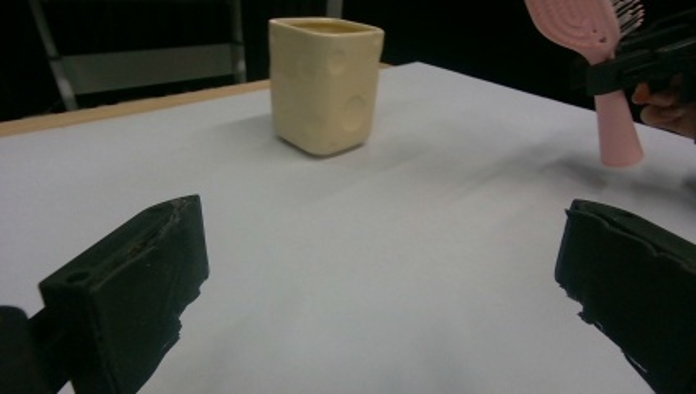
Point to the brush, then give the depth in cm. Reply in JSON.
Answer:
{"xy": [618, 130], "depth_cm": 28.9}

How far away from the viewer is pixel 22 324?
4.9 centimetres

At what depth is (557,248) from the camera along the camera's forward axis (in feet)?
0.839

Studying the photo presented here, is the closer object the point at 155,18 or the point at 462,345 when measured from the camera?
the point at 462,345

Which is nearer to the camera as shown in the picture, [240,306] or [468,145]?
[240,306]

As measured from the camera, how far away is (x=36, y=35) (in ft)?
4.137

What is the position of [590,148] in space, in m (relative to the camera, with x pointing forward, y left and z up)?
(0.419, -0.286, 0.058)

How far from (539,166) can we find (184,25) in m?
1.812

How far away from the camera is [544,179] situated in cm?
34.4

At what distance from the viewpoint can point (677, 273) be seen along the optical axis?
62 millimetres

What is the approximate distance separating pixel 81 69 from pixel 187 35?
50.5 centimetres

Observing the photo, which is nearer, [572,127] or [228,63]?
[572,127]

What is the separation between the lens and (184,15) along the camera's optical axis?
1.651m

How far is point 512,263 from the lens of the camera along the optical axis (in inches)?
9.38

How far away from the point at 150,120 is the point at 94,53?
4.615 feet

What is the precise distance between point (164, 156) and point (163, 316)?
0.929ft

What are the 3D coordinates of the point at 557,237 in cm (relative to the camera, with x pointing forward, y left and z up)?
(26.7, -15.8, -3.0)

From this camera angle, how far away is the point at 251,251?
0.226 meters

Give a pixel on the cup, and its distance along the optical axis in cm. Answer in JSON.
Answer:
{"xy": [325, 81], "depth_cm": 29.2}
